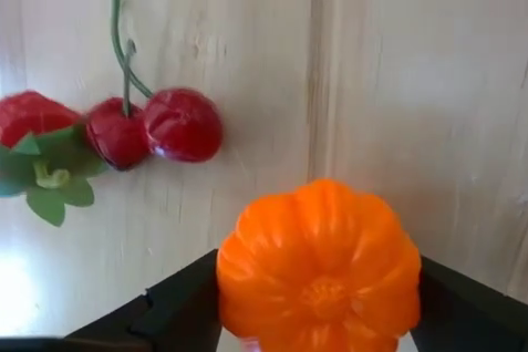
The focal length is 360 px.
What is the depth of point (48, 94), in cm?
13.0
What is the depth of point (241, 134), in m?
0.12
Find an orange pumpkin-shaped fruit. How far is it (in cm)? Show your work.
Position in the image: (318, 278)
Edges: (219, 314), (419, 252)
Apparent span = sqrt((419 - 219)^2 + (314 - 252)^2) = 209 px
Physical span ≈ 5.2 cm
Distance from the camera = focal length * physical span / apparent span = 360 * 5.2 / 209 = 9.0 cm
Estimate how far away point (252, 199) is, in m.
0.12
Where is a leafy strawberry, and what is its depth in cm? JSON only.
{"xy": [20, 120], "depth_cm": 10.3}
